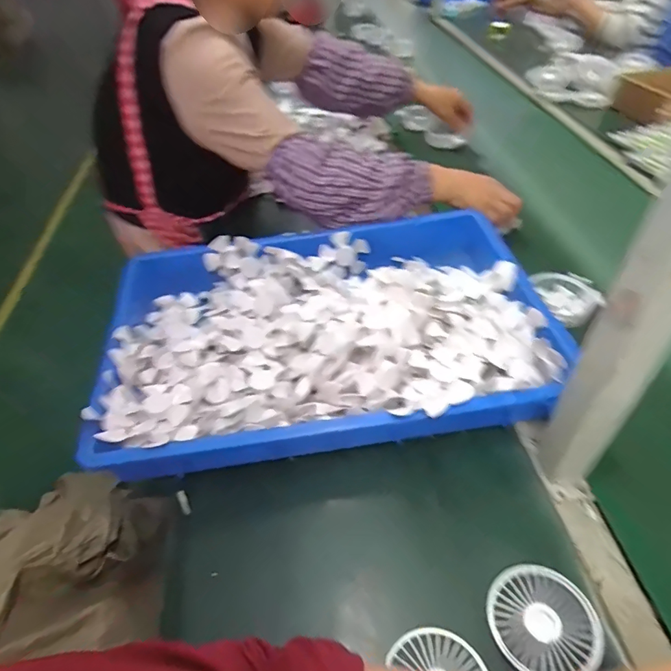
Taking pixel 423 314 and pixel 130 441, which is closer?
pixel 130 441

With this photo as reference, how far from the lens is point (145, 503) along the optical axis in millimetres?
1048

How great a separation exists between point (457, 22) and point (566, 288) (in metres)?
1.810

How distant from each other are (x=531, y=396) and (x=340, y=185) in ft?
1.397

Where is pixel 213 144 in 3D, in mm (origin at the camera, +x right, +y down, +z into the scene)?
(-190, -296, 730)

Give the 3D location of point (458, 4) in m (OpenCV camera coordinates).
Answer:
(0.501, -1.357, 1.965)

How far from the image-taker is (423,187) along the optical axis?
0.764 meters

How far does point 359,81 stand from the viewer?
1009mm

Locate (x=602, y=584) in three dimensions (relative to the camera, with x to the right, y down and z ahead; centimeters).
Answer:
(24.7, 23.1, 43.3)

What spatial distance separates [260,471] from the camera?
1.745 ft

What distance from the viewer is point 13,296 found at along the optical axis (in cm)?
205.8

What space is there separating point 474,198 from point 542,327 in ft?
1.020

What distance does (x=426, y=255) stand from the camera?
76.0 cm

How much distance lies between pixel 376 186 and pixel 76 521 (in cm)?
88.6

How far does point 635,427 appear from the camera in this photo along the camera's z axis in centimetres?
65.3

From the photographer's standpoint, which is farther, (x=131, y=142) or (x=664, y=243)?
(x=131, y=142)

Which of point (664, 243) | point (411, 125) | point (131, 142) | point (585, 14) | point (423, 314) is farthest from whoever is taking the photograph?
point (585, 14)

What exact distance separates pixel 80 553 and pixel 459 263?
91.8 centimetres

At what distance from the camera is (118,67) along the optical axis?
0.734m

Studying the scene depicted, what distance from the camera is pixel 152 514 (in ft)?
3.451

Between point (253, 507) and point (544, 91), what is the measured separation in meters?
1.346

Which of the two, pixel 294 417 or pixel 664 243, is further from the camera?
pixel 294 417

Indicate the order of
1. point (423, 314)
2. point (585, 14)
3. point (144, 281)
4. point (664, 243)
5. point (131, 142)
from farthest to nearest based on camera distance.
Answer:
point (585, 14) → point (131, 142) → point (144, 281) → point (423, 314) → point (664, 243)
